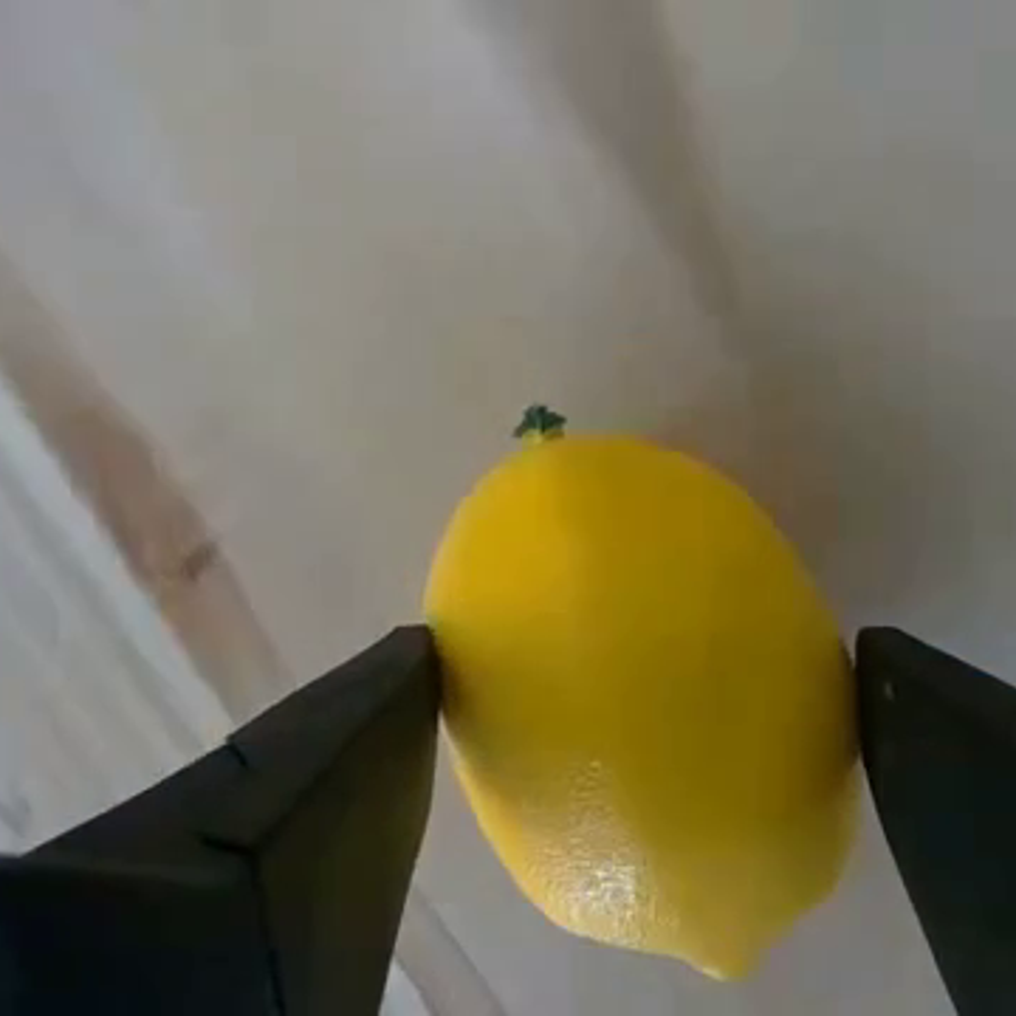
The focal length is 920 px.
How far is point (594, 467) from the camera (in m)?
0.105
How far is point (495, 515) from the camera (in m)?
0.105
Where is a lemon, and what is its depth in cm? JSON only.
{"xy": [644, 664], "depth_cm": 9.6}
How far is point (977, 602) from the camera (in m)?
0.130
